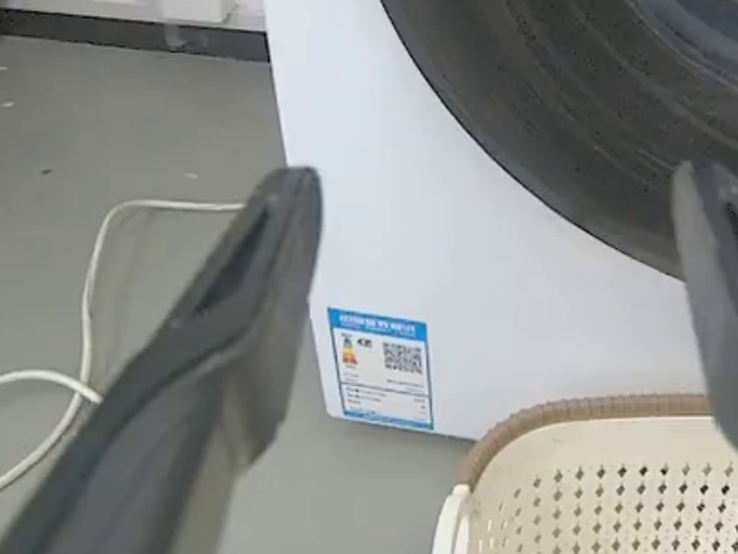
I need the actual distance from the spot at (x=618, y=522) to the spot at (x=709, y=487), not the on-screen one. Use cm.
approximately 6 cm
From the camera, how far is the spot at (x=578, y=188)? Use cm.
approximately 44 cm
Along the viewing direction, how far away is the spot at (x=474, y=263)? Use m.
approximately 0.54 m
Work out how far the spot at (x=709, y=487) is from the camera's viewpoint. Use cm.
approximately 54 cm
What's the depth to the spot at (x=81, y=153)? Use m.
approximately 1.05 m
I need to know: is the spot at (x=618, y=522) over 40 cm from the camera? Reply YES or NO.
YES
